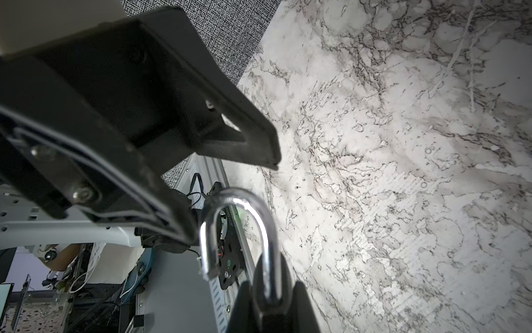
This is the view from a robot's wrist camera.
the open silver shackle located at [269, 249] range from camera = 2.8 inches
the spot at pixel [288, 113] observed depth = 16.0 inches
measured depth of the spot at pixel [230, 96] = 3.4 inches
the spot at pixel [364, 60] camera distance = 12.0 inches
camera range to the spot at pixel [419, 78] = 9.6 inches
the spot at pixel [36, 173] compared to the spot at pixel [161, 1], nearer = the spot at pixel [36, 173]
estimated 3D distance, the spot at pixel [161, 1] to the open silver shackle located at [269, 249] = 23.5 inches
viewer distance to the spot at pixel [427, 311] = 7.9 inches
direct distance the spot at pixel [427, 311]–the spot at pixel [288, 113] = 11.9 inches
